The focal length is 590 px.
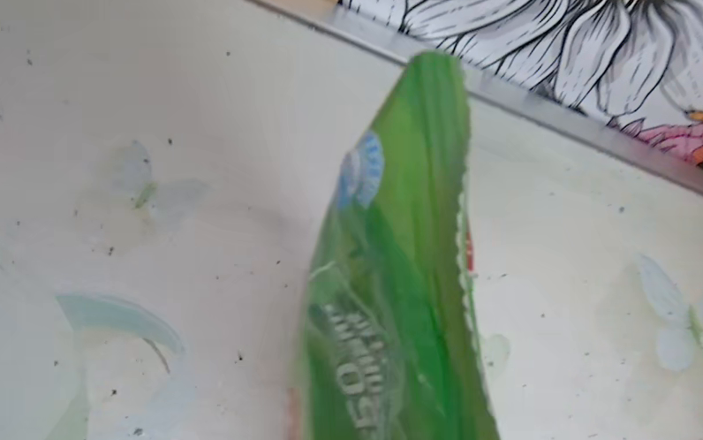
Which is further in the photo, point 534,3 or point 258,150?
point 534,3

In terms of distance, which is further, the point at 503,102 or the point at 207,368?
the point at 503,102

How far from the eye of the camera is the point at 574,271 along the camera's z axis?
1.269 ft

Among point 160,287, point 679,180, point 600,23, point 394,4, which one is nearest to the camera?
point 160,287

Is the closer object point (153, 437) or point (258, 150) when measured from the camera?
point (153, 437)

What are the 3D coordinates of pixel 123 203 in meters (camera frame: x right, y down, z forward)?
(-0.102, -0.005, 0.330)

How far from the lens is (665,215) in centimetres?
43.4

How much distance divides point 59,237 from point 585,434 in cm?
29.4

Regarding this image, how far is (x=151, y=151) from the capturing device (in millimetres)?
343

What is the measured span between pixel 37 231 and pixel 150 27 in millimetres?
120

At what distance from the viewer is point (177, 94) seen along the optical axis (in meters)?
0.360

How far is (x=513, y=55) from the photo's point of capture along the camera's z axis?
43.6 centimetres

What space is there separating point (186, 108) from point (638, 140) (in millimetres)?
352

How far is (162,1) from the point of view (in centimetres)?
37.8

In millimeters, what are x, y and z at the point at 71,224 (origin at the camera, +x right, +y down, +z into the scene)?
(-121, 4, 320)

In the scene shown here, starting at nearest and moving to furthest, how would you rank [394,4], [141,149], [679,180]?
[141,149]
[394,4]
[679,180]

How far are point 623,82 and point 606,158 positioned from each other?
0.055m

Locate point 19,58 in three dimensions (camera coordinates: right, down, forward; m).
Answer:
(-0.148, -0.069, 0.345)

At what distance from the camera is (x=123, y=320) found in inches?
12.15

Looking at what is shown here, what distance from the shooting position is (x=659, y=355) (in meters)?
0.380

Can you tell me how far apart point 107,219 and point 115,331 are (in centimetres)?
5.1

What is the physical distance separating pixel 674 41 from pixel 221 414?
14.19 inches

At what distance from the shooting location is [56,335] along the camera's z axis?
0.985 feet
